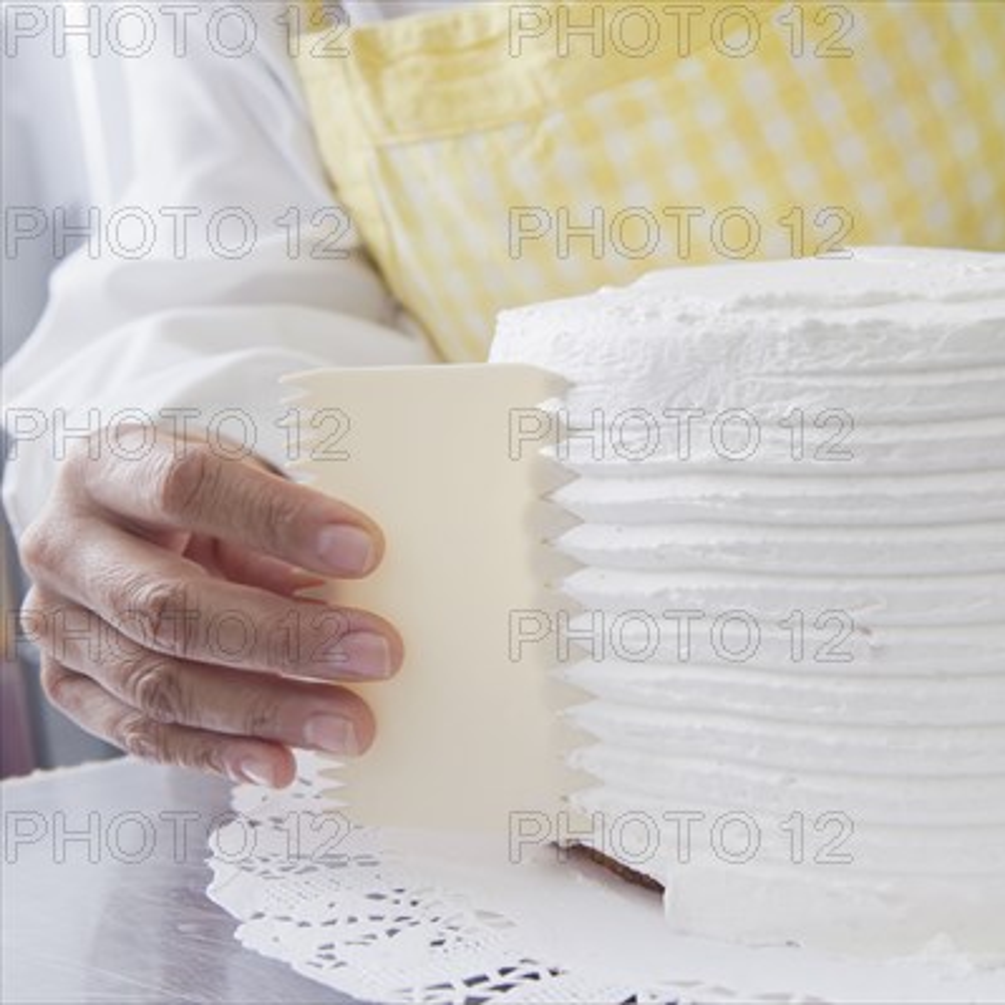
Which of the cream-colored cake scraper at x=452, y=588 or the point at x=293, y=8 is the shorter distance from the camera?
the cream-colored cake scraper at x=452, y=588
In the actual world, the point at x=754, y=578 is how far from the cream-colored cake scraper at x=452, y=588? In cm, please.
8.9 centimeters
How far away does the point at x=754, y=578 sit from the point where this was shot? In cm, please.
65.8 centimeters
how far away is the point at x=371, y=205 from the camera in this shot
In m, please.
0.925 meters
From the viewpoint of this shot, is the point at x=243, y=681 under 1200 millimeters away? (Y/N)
Y
